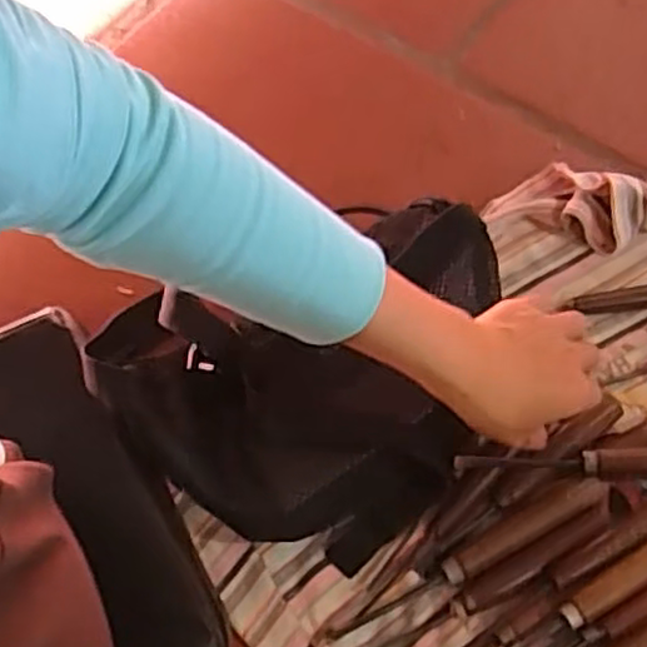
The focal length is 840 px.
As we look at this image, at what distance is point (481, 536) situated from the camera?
0.52 m

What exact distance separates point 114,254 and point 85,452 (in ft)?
0.57

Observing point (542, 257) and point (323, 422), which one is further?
point (542, 257)

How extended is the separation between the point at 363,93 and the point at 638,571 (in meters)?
0.46

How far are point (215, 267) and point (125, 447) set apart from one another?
180 mm

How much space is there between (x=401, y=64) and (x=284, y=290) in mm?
451

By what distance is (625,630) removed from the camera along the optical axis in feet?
1.59

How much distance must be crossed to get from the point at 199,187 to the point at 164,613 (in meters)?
0.24

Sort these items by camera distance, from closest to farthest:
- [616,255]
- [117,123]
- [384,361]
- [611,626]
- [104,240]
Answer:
[117,123] < [104,240] < [384,361] < [611,626] < [616,255]

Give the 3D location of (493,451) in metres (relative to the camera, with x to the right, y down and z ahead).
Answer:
(0.111, 0.083, 0.543)

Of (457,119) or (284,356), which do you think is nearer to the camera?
(284,356)

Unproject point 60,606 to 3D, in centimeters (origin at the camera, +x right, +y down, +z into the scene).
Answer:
(-10.0, 10.9, 32.9)

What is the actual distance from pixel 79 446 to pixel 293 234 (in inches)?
8.17

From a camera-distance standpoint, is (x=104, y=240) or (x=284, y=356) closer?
(x=104, y=240)

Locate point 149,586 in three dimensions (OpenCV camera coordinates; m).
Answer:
(-0.093, 0.141, 0.456)

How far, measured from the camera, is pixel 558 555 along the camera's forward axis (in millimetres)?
507

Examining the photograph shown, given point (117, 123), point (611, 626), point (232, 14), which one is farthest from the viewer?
point (232, 14)

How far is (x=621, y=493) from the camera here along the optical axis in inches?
21.45

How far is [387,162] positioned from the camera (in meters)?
0.74

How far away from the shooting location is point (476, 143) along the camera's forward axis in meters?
0.71

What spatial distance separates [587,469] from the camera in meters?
0.53

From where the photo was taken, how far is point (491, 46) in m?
0.76

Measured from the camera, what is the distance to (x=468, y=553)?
1.699 feet
